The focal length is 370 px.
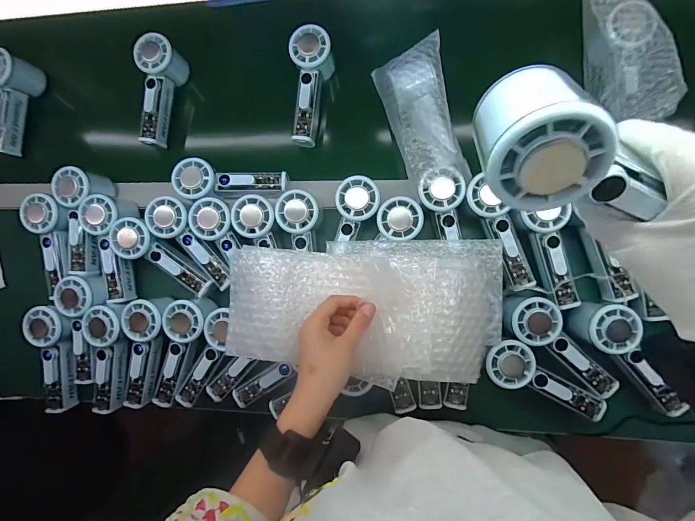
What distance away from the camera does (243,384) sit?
500 mm

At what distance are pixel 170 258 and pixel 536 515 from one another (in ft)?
1.630

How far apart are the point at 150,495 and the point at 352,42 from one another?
990 mm

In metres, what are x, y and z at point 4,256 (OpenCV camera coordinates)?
(-0.565, -0.007, 0.602)

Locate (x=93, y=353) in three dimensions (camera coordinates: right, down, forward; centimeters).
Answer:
(-36.3, 13.3, 52.2)

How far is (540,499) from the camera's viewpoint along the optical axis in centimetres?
18.9

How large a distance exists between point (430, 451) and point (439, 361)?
151 millimetres

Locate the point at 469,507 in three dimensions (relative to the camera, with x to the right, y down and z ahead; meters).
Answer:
(0.061, 0.123, 0.181)

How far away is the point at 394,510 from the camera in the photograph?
180mm

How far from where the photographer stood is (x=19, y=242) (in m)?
0.636

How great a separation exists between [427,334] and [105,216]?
1.506 feet

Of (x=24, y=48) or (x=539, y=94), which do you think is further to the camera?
(x=24, y=48)

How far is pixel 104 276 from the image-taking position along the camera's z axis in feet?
1.725

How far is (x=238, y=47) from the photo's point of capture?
718 millimetres

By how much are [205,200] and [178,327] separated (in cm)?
17.5

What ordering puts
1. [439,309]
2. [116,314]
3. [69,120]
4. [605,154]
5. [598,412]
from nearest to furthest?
[605,154]
[439,309]
[598,412]
[116,314]
[69,120]

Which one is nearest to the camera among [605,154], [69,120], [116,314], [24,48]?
[605,154]

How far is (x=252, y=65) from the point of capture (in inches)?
29.25

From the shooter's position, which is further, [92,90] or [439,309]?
[92,90]

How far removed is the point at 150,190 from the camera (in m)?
0.629

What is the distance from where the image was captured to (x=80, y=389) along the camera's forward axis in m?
0.562

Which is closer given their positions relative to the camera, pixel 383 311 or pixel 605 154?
pixel 605 154

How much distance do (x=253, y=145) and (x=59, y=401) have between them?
54.3cm
